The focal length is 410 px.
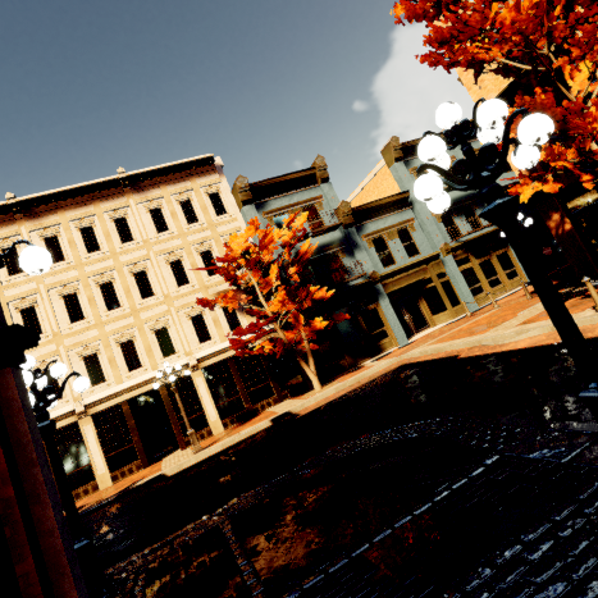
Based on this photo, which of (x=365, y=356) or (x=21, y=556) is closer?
(x=21, y=556)

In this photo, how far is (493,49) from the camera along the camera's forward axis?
10.7 meters

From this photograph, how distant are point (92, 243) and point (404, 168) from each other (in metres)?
18.3

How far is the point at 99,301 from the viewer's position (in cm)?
1889

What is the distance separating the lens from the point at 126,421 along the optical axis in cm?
1806

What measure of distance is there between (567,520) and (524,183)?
9669mm

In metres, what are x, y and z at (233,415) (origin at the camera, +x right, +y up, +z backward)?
(-3.10, -5.41, -19.55)

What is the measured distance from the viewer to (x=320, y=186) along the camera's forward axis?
2324cm

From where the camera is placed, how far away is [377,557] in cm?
426

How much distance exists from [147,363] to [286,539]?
49.6 ft

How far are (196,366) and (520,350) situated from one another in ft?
44.2

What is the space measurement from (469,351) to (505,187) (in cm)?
1857

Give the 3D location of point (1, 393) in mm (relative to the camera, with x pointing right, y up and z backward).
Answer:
(-2771, -872, -3774)

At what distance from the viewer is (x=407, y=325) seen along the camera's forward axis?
24.0 meters

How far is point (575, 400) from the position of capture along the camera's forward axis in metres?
6.26

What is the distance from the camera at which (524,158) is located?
395cm

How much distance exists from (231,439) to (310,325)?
18.6 feet

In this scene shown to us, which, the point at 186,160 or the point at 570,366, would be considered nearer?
the point at 570,366

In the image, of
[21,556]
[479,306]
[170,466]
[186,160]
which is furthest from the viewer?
[479,306]

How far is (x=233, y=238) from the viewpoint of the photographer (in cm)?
1896

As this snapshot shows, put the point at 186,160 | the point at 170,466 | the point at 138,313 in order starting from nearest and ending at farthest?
the point at 170,466 → the point at 138,313 → the point at 186,160

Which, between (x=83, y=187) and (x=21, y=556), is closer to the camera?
(x=21, y=556)

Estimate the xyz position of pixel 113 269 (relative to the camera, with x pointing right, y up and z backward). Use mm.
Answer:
(-8934, 1460, -19272)
